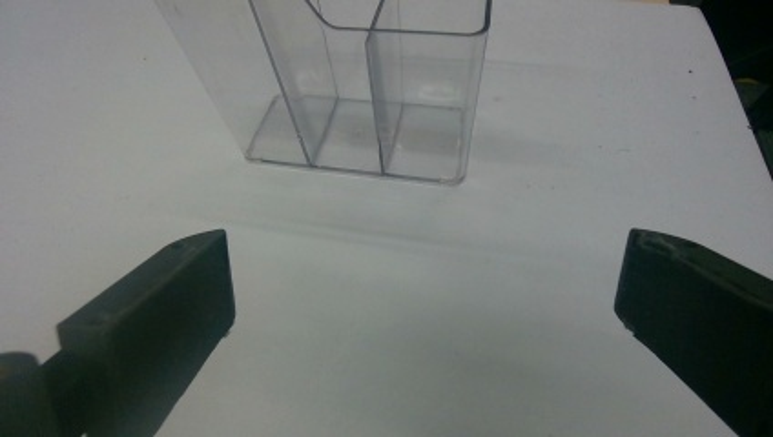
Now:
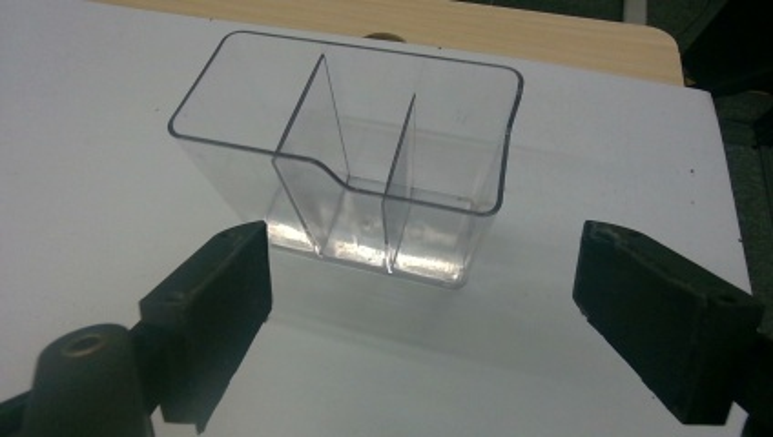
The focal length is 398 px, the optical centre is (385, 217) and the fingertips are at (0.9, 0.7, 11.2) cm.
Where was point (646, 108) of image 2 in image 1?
[636, 24]
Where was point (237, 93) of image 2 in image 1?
out of view
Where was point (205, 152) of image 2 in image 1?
[180, 2]
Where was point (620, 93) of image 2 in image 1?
[609, 14]
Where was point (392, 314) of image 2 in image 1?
[388, 213]
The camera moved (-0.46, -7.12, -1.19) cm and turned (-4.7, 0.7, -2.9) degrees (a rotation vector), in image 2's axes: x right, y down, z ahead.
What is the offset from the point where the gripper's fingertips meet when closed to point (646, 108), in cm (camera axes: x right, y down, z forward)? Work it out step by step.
Same point in image 1: (636, 24)
Lens distortion: small
Corrected for the turn = (636, 24) rotated by (4.7, -0.7, 2.9) degrees = (651, -3)
Shift in y = -3 - 108 = -111 px
Pixels from centre = -3 - 217 = -220 px
Depth = (focal length × move down - pixels from centre × move ahead) / shift = (398 × (-7.12) - (-220) × (-1.19)) / (-111) = (-2833.76 - 261.8) / (-111) = -3095.56 / (-111) = 27.9 cm
Right of the camera ≈ 18.5 cm
Down from the camera ≈ -7.8 cm
Offset = (right, down, depth) - fingertips = (18.5, -7.8, 27.9) - (0.9, 0.7, 11.2) = (17.6, -8.5, 16.7) cm
Would the fingertips close on that exact spot? no
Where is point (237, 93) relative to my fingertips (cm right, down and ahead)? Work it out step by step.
Same point in image 1: out of view, so can't triangulate
Estimated depth ≈ 18.2 cm
Right of the camera = (x - centre x) × depth / focal length = (237 - 385) × 18.2 / 398 = -6.8 cm
Down from the camera = (y - centre y) × depth / focal length = (93 - 217) × 18.2 / 398 = -5.7 cm
Offset = (right, down, depth) - fingertips = (-6.8, -5.7, 18.2) - (0.9, 0.7, 11.2) = (-7.7, -6.4, 7.0) cm
Would the fingertips close on that exact spot? no
